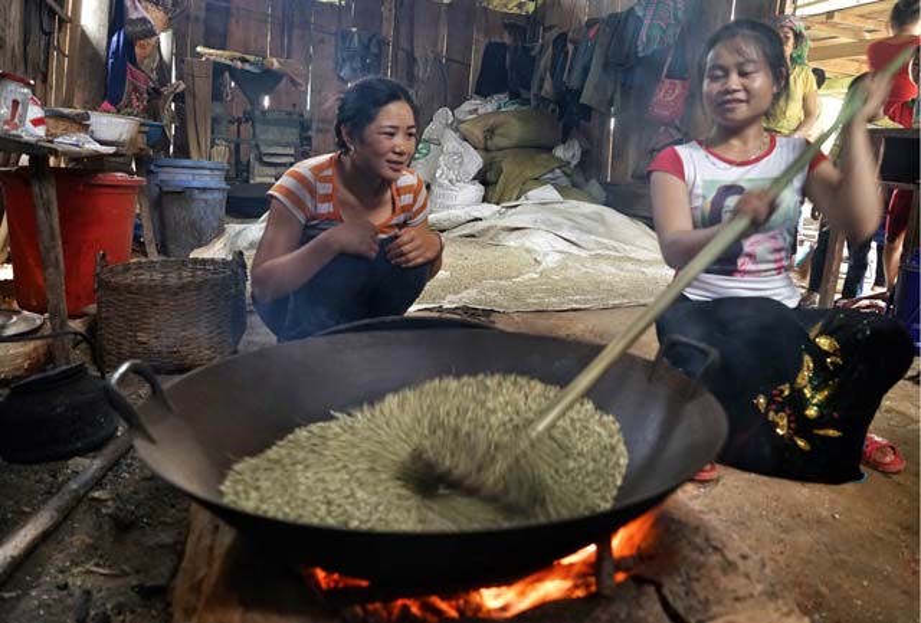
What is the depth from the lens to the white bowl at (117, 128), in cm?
348.6
